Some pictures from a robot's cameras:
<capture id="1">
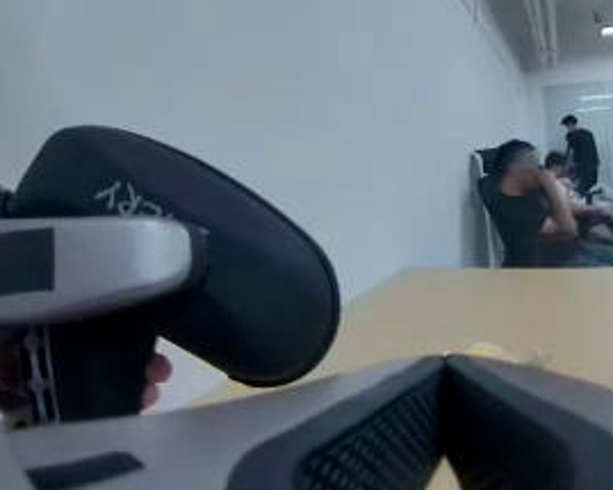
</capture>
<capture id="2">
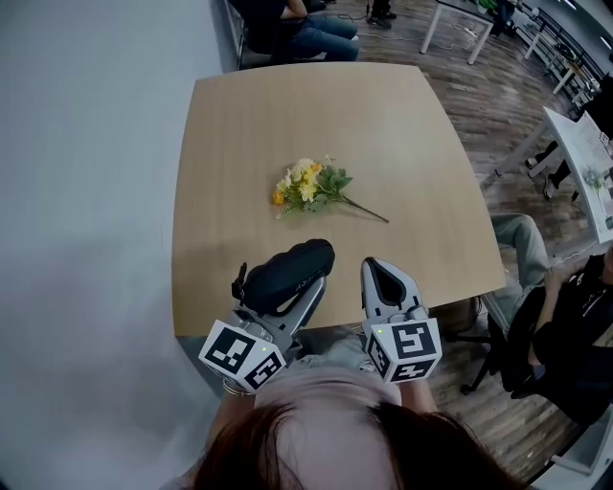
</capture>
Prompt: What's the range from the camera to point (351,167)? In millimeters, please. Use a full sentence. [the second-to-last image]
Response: The photo places point (351,167) at a depth of 901 mm.

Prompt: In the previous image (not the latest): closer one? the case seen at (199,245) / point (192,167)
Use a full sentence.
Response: Between the case seen at (199,245) and point (192,167), the one that comes first in depth is the case seen at (199,245).

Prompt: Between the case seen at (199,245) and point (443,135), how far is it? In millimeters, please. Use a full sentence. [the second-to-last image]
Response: A straight line from point (443,135) to the case seen at (199,245) would be 1481 mm long.

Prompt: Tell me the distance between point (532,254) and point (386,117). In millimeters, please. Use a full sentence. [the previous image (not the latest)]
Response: The distance from point (532,254) to point (386,117) is 933 mm.

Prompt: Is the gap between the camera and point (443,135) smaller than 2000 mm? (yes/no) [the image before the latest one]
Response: Yes

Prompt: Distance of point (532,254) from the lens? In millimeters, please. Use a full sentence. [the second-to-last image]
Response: From the lens, point (532,254) is about 1318 mm away.

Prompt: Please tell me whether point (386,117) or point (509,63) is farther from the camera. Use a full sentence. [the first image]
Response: Between point (386,117) and point (509,63), the object deeper in the scene is point (509,63).

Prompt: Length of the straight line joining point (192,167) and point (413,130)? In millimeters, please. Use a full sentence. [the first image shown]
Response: The distance separating point (192,167) and point (413,130) is roughly 1159 mm.

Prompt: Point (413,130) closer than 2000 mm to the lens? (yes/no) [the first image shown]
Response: Yes

